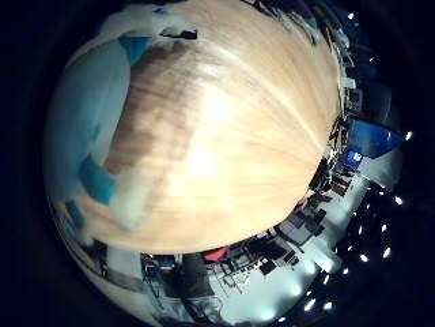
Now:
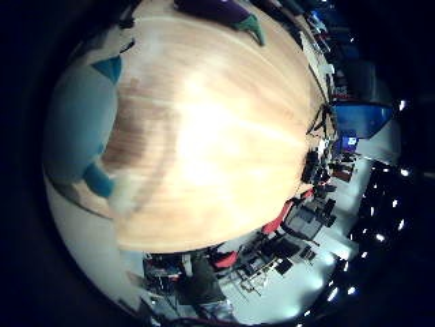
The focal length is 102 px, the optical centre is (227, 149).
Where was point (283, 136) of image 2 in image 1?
[315, 140]
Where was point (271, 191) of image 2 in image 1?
[291, 194]
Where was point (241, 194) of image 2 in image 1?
[272, 195]
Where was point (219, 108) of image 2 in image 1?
[284, 93]
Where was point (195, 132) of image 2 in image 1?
[258, 114]
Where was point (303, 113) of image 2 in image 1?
[330, 121]
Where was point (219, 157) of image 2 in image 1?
[271, 151]
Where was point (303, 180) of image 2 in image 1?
[311, 187]
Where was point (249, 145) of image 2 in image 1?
[295, 142]
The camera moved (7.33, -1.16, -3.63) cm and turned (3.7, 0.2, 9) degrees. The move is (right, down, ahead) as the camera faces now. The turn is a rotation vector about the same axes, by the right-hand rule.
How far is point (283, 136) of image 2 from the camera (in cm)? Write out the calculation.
Same point in image 1: (315, 140)
Lens distortion: too large to triangulate
Estimated depth: about 24.7 cm
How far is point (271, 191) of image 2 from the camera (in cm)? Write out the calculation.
Same point in image 1: (291, 194)
Lens distortion: too large to triangulate
Estimated depth: about 27.7 cm
